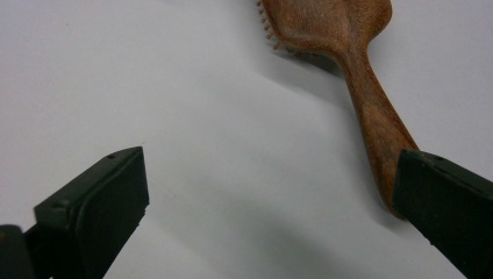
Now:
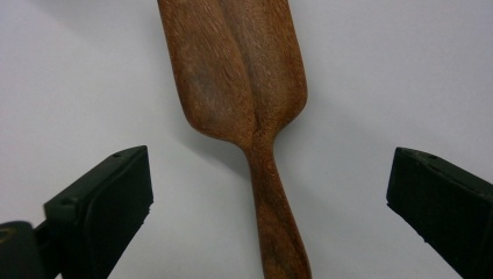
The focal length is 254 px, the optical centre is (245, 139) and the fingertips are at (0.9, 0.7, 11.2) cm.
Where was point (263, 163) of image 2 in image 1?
[361, 64]
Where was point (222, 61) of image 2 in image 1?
out of view
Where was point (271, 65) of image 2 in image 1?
out of view
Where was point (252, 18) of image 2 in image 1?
out of view
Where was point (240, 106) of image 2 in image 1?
[332, 11]
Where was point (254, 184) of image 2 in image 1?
[353, 88]
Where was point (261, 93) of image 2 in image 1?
[351, 0]
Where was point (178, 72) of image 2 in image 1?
out of view
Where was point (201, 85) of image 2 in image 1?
out of view
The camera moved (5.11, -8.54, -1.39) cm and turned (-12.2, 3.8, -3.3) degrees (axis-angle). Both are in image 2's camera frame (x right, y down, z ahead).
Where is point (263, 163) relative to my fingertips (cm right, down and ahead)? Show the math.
Match in image 1: (361, 64)
Lens distortion: small
Corrected for the turn = (361, 64) rotated by (12.2, -3.8, 3.3) degrees = (356, 11)
Disparity in y = 11 − 163 = -152 px
Pixels from centre = 11 − 139 = -128 px
Depth = (focal length × move down − pixels from centre × move ahead) ÷ disparity = (254 × (-8.54) − (-128) × (-1.39)) ÷ (-152) = (-2169.16 − 177.92) ÷ (-152) = -2347.08 ÷ (-152) = 15.4 cm
Right of the camera = (x − centre x) × depth ÷ focal length = (263 − 245) × 15.4 ÷ 254 = 1.1 cm
Down from the camera = (y − centre y) × depth ÷ focal length = (163 − 139) × 15.4 ÷ 254 = 1.5 cm
Offset = (right, down, depth) − fingertips = (1.1, 1.5, 15.4) − (0.9, 0.7, 11.2) = (0.2, 0.8, 4.2) cm
Would the fingertips close on that exact spot? no
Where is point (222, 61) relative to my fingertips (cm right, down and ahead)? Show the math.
Match in image 1: out of view, so can't triangulate
Depth by eye ≈ 14.8 cm
Right of the camera = (x − centre x) × depth ÷ focal length = (222 − 245) × 14.8 ÷ 254 = -1.3 cm
Down from the camera = (y − centre y) × depth ÷ focal length = (61 − 139) × 14.8 ÷ 254 = -4.5 cm
Offset = (right, down, depth) − fingertips = (-1.3, -4.5, 14.8) − (0.9, 0.7, 11.2) = (-2.2, -5.2, 3.6) cm
Would the fingertips close on that exact spot? no
